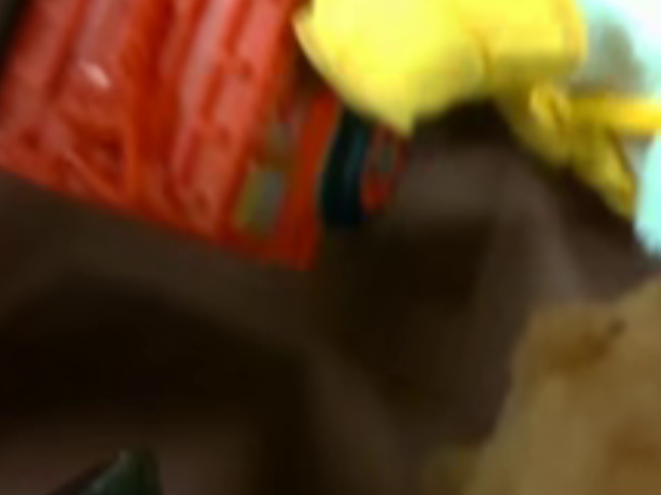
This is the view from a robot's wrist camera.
Tell which is farther away: the surface at [410, 32] or the surface at [152, 333]. the surface at [152, 333]
Tell which is farther away: the surface at [355, 149] or the surface at [441, 299]. the surface at [441, 299]
What's the depth to the surface at [647, 59]? Give it in m. 0.142m
How far back from the lens is the surface at [385, 4]? Give it in m. 0.142m
From this vantage point, how far off is the surface at [478, 81]? Give it in m. 0.146m
